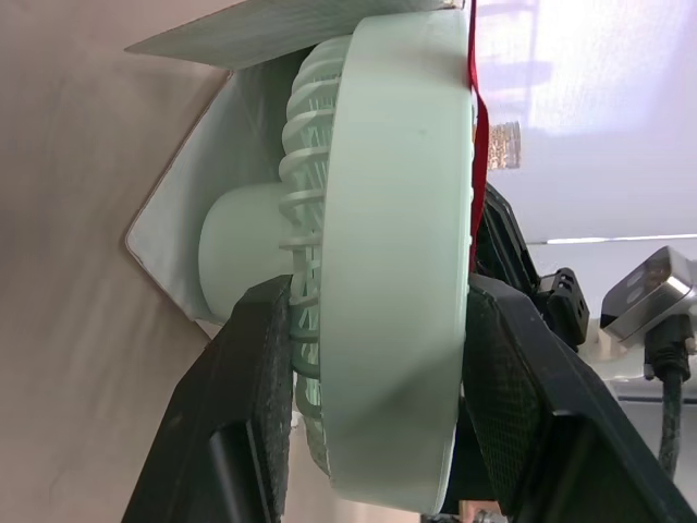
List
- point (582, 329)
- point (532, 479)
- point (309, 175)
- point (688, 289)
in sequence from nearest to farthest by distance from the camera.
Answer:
point (532, 479)
point (309, 175)
point (688, 289)
point (582, 329)

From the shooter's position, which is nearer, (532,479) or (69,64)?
(532,479)

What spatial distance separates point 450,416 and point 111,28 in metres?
0.14

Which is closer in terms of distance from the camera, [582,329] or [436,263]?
[436,263]

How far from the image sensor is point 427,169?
7.3 cm

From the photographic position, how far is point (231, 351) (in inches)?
2.57

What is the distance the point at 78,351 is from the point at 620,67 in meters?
1.02

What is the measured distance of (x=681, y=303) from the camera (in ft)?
0.55

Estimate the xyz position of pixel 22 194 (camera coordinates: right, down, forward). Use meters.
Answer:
(-0.075, -0.016, 0.098)

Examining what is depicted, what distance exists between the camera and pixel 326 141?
0.282 ft

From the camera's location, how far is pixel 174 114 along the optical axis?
0.482ft

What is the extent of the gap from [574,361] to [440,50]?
0.200ft

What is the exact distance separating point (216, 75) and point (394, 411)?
15.1cm

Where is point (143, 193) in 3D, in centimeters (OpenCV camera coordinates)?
(-6.3, -2.1, 13.2)

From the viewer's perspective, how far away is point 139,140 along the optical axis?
13.2cm

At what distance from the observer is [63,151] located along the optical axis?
0.11 meters

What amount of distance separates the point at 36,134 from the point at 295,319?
3.14 inches

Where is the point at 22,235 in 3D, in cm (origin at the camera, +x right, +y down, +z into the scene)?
(-7.5, -0.6, 9.8)

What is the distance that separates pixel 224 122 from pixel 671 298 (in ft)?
0.62

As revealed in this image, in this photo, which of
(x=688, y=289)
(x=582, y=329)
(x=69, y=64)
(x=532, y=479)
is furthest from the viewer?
(x=582, y=329)

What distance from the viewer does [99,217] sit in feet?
0.39

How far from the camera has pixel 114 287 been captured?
0.398 ft
